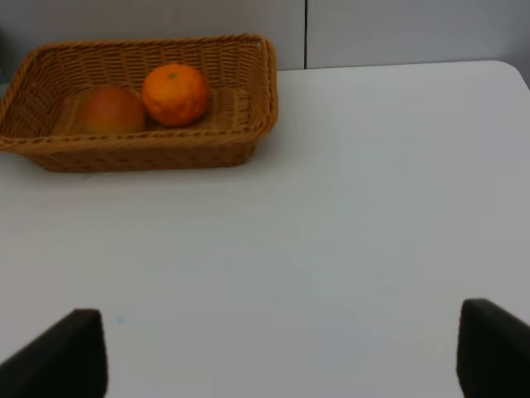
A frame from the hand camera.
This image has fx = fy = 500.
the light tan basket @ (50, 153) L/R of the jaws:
Left.
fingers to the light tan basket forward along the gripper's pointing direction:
37.2 centimetres.
